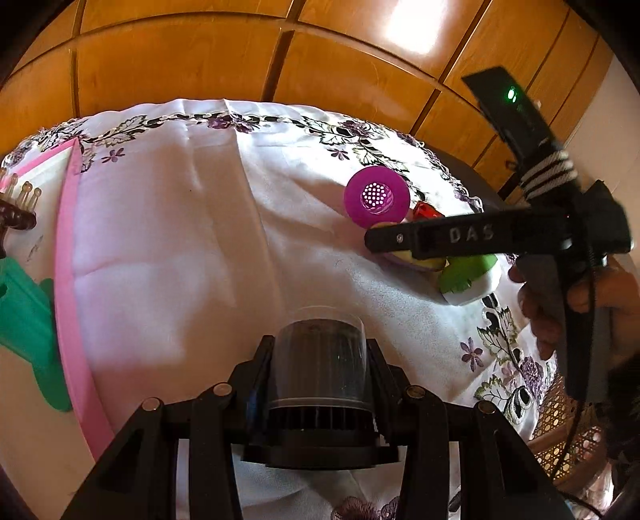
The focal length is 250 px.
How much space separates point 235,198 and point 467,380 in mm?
217

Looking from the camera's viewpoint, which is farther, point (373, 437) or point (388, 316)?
point (388, 316)

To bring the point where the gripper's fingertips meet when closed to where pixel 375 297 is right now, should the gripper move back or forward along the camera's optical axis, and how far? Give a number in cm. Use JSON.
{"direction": "forward", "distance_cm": 3.1}

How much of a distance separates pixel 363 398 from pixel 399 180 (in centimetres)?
17.5

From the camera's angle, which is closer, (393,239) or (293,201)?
(393,239)

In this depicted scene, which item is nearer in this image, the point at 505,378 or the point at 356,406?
the point at 356,406

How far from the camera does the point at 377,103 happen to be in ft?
1.390

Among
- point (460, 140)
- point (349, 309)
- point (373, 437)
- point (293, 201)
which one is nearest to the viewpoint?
point (373, 437)

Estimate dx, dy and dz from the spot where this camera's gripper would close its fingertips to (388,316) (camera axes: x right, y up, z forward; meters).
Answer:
(0.046, 0.011, 0.025)

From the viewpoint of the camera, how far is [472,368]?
0.498 feet

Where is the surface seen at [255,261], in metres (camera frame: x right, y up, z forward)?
(-0.037, 0.011, 0.144)

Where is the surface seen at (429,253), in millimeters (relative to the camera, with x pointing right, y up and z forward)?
(54, 13, 110)

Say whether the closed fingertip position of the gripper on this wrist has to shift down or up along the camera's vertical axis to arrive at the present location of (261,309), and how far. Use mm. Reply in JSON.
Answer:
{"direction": "up", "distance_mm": 19}

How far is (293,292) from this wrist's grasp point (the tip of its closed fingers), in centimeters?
3.3

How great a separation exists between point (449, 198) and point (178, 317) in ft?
1.211

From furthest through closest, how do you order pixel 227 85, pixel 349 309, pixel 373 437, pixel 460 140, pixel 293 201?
pixel 460 140
pixel 227 85
pixel 293 201
pixel 349 309
pixel 373 437

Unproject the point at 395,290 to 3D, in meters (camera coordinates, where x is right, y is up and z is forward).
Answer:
(0.056, -0.008, 0.171)

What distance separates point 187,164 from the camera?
0.572 feet

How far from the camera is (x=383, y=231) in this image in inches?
6.25

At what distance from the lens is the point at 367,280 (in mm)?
168

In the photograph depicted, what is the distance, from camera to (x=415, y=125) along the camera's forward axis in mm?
495

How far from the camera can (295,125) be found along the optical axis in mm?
283

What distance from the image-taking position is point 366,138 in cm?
33.5

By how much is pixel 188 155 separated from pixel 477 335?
302 millimetres

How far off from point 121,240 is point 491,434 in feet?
0.660

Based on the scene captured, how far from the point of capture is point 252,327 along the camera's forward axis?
0.396ft

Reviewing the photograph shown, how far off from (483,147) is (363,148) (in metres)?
0.645
